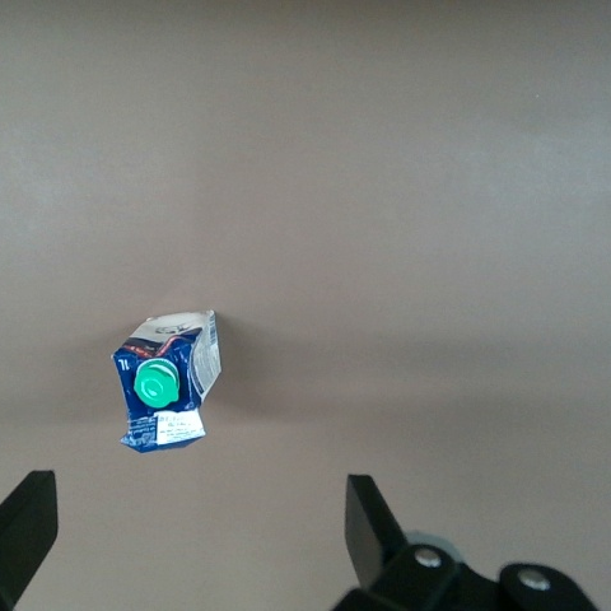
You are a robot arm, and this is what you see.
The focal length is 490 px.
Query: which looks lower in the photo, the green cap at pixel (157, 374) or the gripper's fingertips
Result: The gripper's fingertips
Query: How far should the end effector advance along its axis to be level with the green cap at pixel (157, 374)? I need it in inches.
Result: 7.7 inches
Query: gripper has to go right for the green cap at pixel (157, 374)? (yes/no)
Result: No
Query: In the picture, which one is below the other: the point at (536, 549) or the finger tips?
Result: The point at (536, 549)
